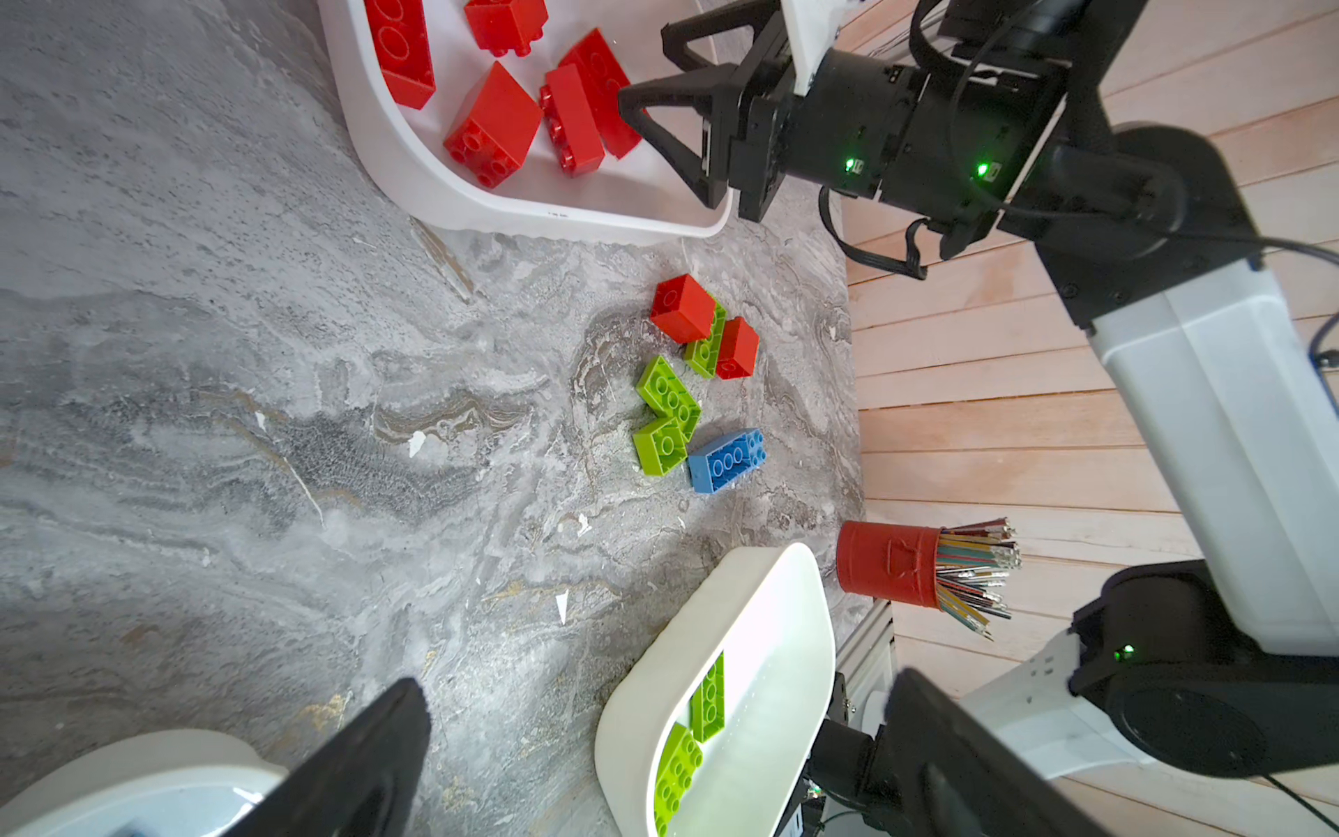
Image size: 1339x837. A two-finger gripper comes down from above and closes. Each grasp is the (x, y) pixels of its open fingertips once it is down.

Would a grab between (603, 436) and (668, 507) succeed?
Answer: No

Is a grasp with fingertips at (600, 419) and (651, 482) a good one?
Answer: No

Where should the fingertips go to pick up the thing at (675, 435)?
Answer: [[651, 352], [659, 476]]

